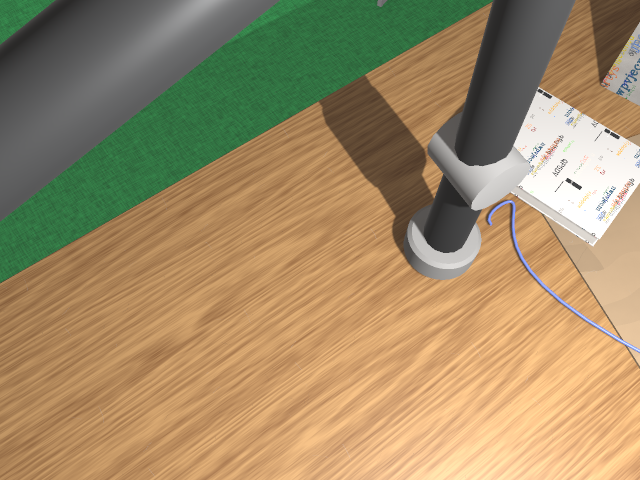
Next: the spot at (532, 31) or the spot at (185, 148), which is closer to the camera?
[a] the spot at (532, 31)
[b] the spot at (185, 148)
a
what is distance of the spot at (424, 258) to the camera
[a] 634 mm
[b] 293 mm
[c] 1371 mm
a
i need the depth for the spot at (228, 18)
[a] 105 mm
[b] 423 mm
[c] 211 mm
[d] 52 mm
c
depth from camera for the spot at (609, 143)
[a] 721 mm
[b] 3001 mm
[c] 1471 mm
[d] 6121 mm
a
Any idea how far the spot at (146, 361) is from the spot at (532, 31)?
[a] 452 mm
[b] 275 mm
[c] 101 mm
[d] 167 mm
a
